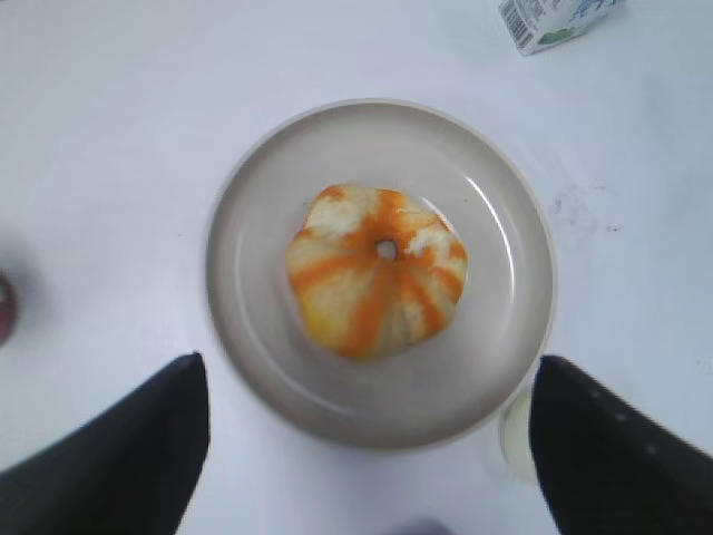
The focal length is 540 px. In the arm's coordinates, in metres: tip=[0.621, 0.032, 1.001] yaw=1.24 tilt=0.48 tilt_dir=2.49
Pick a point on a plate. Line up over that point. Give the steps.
Plate: pixel (514, 323)
Where the gripper would land: (305, 340)
Gap right in the image ~ 0.130 m
Gap up in the image ~ 0.011 m
Image right, in the arm's axes = (cos(yaw), sin(yaw)) = (cos(1.24), sin(1.24)) = (0.325, 0.946)
Image up, in the arm's axes = (-sin(yaw), cos(yaw)) = (-0.946, 0.325)
Move = gap right * image right + gap up * image up = 0.130 * (0.325, 0.946) + 0.011 * (-0.946, 0.325) = (0.032, 0.127) m
New position = tip + move = (0.621, 0.032) + (0.032, 0.127) = (0.653, 0.159) m
Length of the move = sqrt(0.032**2 + 0.127**2) = 0.131 m
Lined up before the move (within 0.02 m)? 0.131 >= 0.02, so no
